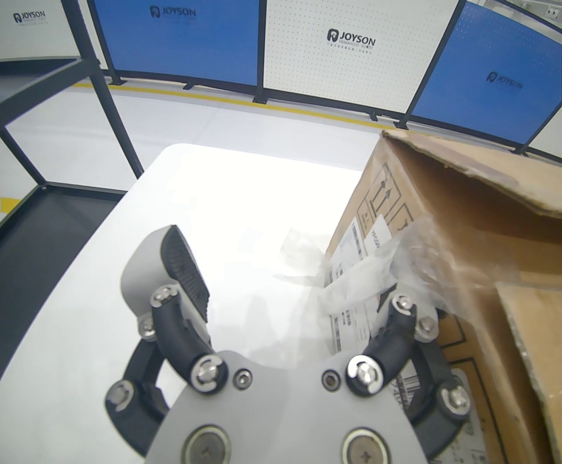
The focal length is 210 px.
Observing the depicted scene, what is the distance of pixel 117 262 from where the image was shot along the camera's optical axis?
23.2 centimetres

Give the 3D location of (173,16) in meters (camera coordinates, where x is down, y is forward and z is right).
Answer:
(-1.730, 1.544, -0.916)

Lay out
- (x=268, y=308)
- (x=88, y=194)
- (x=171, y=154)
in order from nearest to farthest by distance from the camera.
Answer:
(x=268, y=308)
(x=171, y=154)
(x=88, y=194)

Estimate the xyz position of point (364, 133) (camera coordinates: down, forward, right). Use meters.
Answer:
(-0.926, 1.954, 0.725)

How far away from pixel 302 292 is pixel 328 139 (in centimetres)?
180.6

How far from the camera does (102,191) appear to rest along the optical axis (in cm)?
57.6

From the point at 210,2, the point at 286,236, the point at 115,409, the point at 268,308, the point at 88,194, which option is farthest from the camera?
the point at 210,2

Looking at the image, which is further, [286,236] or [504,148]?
[504,148]

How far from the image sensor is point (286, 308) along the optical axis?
0.227m

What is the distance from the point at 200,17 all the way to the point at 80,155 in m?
1.419

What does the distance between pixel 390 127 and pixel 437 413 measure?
8.295 feet

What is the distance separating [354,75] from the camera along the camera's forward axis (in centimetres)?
186.8

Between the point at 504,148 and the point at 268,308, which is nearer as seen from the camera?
the point at 268,308

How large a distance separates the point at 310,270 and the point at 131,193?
0.917ft

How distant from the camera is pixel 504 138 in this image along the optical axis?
203.0 centimetres

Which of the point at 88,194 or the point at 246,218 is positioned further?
the point at 88,194

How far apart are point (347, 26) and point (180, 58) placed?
146.2 cm

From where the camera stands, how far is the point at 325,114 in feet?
6.806

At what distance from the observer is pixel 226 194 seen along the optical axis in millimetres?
320

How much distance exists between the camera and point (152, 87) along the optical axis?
6.486 ft

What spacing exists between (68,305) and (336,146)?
1837mm

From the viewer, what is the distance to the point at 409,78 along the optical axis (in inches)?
71.54

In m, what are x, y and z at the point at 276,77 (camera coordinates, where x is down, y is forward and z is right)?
(-1.458, 1.936, -0.103)
